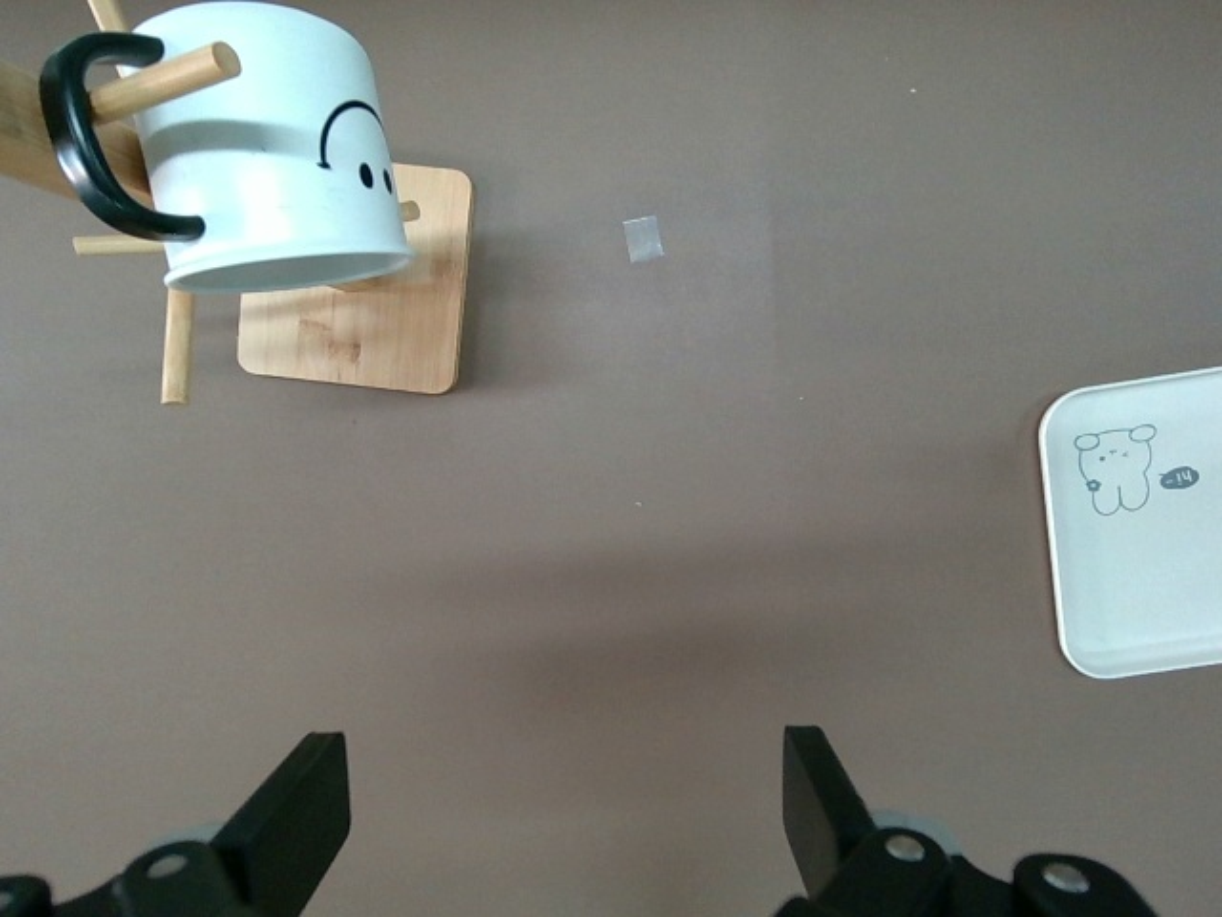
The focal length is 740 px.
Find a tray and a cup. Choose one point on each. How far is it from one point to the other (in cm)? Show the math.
Tray: at (1131, 449), depth ≈ 53.8 cm
Cup: at (270, 161), depth ≈ 25.5 cm
Gap across the image ≈ 50.6 cm
Depth gap = 53.8 - 25.5 = 28.3 cm
Straight-line distance = √(gap across the image² + depth gap²) = √(50.6² + 28.3²) = 58.0 cm
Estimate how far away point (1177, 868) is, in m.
0.565
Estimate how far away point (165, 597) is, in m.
0.567
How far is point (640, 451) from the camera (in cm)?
54.8
